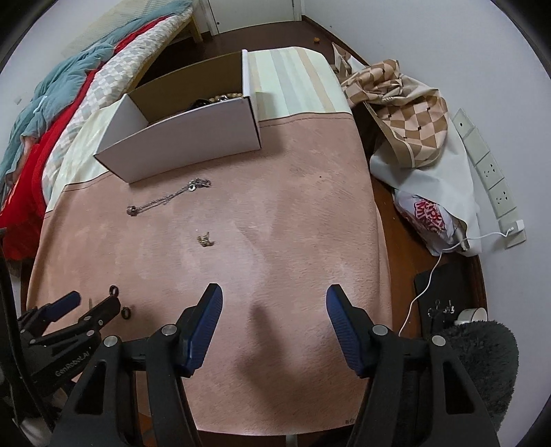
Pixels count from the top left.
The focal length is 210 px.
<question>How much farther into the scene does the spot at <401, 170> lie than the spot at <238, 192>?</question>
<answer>That's about 13.2 inches.</answer>
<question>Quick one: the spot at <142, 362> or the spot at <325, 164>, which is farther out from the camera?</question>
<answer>The more distant is the spot at <325, 164>.</answer>
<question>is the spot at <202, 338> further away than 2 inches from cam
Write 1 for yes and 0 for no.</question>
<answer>1</answer>
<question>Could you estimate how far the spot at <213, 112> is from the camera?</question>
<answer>6.1 inches.</answer>
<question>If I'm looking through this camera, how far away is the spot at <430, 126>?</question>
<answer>17.0 inches, roughly.</answer>
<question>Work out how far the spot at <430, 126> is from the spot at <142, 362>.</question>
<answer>My estimate is 28.5 inches.</answer>
